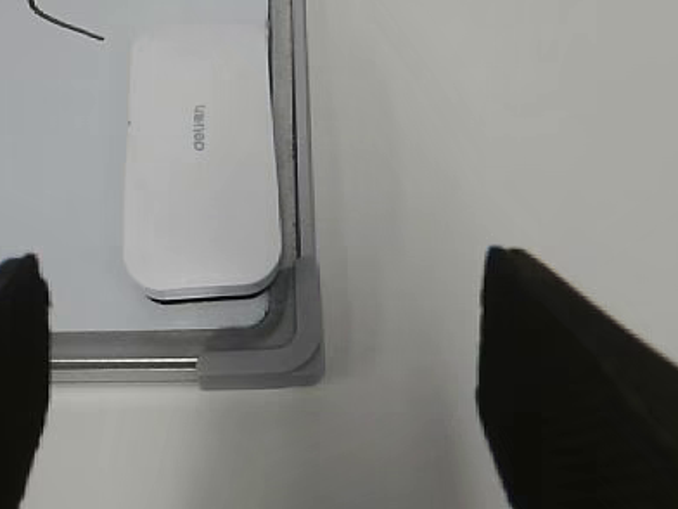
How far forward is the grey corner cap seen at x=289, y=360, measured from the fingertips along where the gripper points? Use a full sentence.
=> The along-axis distance from the fingertips to the grey corner cap seen at x=289, y=360 works out to 15.5 centimetres.
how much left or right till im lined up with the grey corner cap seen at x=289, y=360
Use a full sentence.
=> The off-center distance of the grey corner cap seen at x=289, y=360 from the gripper centerline is 1.3 centimetres to the right.
